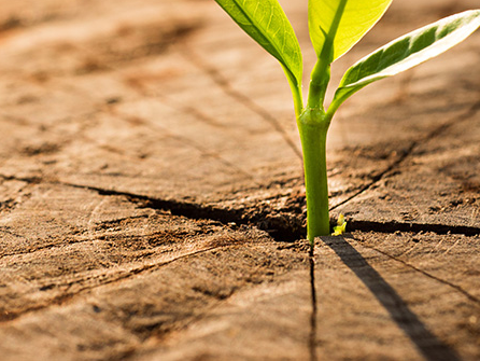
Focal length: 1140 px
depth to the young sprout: 20.7 cm
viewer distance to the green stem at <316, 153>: 20.5 cm
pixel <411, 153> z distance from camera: 23.5 cm
